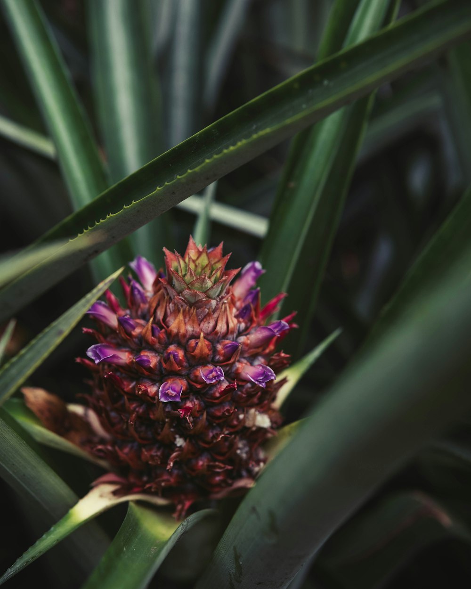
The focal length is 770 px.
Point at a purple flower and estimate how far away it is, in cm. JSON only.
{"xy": [266, 333], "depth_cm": 31.4}
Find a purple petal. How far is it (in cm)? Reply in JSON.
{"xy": [107, 355], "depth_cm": 30.2}
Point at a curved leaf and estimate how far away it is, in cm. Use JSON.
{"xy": [44, 431], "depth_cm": 31.1}
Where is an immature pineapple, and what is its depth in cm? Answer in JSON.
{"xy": [186, 376], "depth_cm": 30.4}
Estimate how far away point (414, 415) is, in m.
0.218
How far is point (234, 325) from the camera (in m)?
0.314
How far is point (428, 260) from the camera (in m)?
0.356
